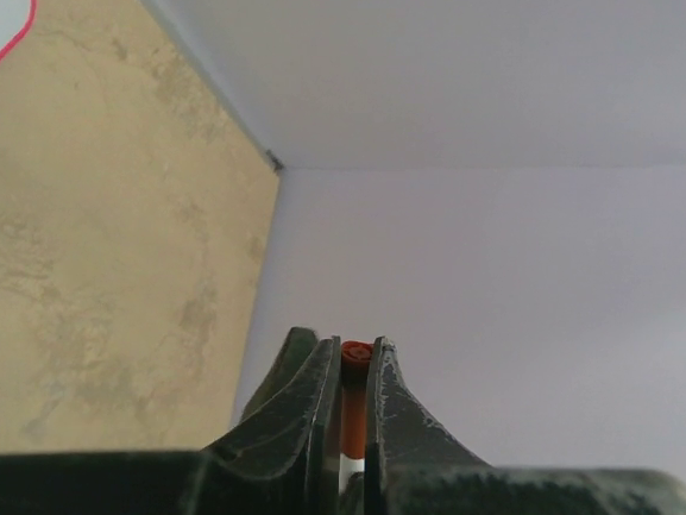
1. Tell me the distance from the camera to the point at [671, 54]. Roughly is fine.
The camera is 581 mm from the point at [671, 54].
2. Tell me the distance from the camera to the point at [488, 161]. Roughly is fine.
The camera is 851 mm from the point at [488, 161].
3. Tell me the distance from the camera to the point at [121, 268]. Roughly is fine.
The camera is 578 mm from the point at [121, 268].
